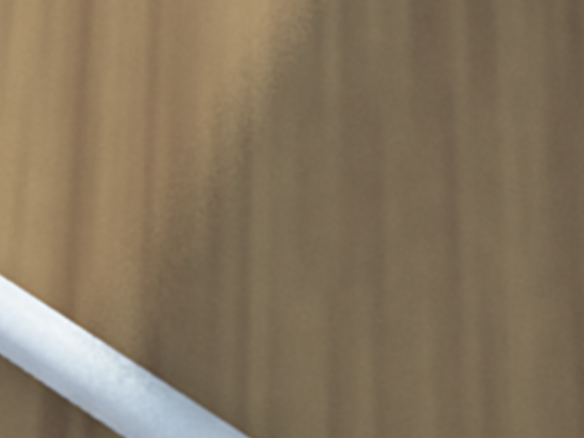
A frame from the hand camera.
* **the point at (x=146, y=74) depth:** 5 inches
* **the point at (x=292, y=101) observed depth:** 5 inches
* **the point at (x=393, y=303) camera depth:** 5 inches
